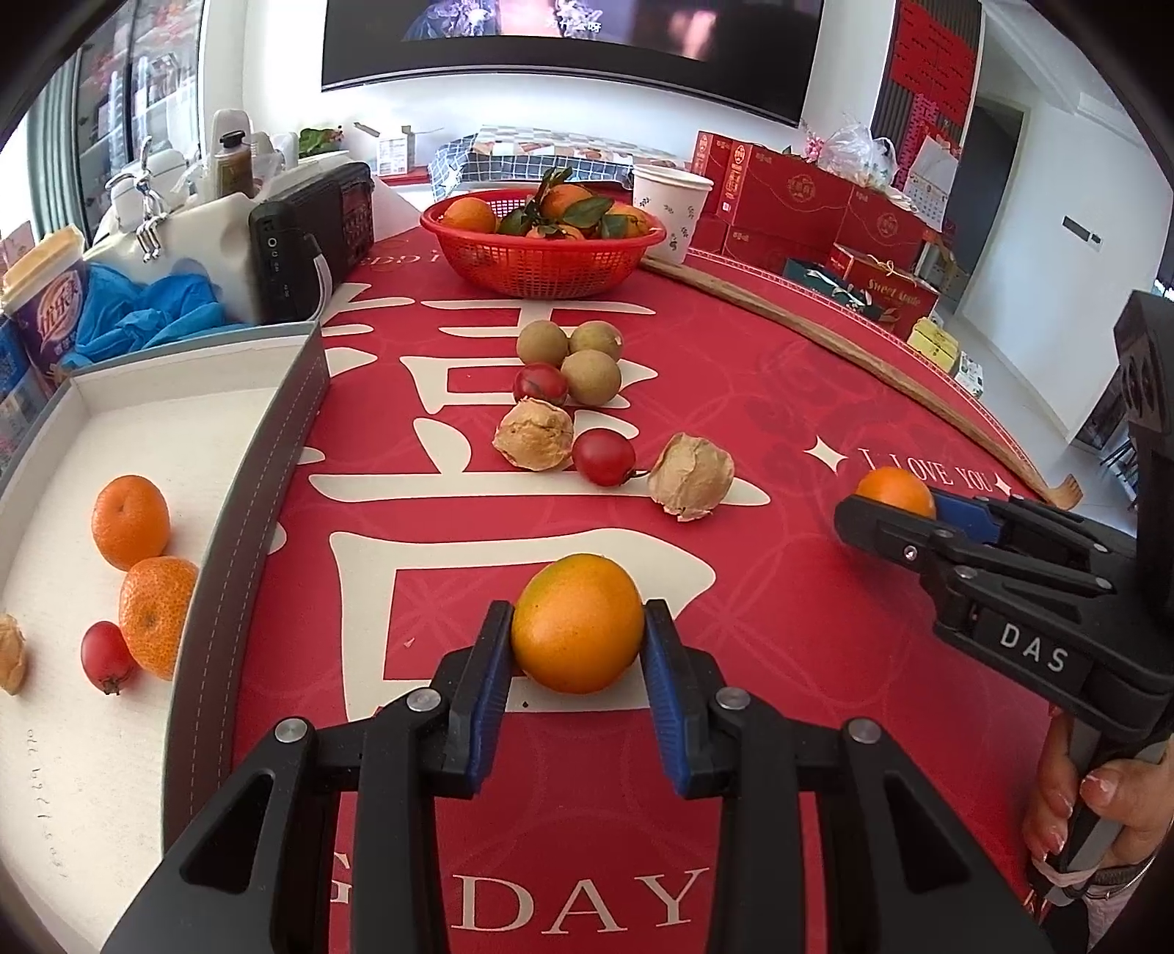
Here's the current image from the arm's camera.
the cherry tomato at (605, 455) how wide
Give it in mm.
23 mm
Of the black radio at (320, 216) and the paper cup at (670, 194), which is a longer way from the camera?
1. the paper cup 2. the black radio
1. the paper cup
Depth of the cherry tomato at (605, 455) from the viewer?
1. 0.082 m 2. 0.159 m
2. 0.159 m
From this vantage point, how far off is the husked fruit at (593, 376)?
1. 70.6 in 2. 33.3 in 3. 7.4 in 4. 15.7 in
3. 7.4 in
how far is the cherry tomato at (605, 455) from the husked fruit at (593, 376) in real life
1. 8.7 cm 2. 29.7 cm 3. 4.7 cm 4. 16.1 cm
3. 4.7 cm
